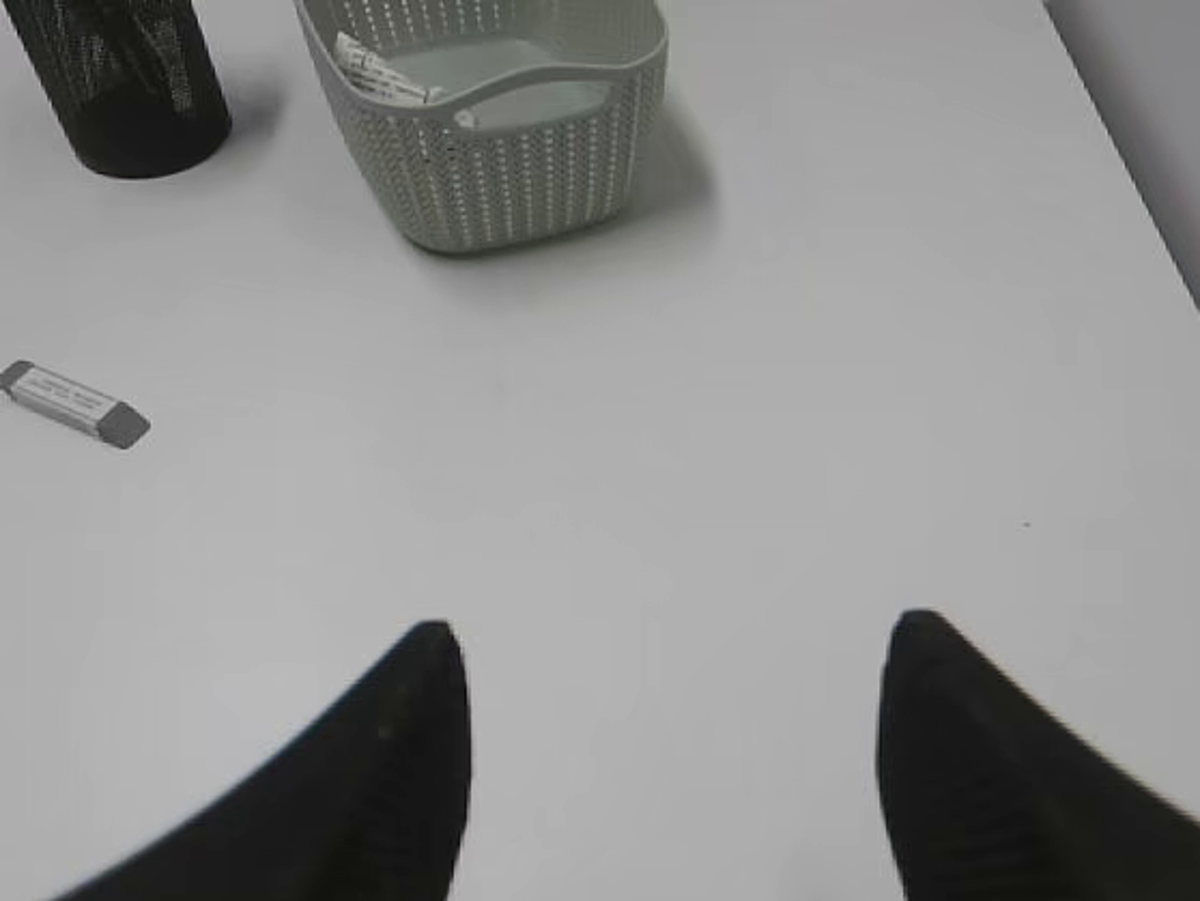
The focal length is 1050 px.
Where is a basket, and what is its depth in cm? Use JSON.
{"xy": [527, 149], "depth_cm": 44.6}
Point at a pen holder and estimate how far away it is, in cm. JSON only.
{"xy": [125, 69], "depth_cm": 49.2}
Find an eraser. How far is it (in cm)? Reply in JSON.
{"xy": [46, 392], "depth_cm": 42.5}
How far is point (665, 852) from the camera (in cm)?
33.1
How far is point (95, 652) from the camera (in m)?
0.368
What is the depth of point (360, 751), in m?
0.088
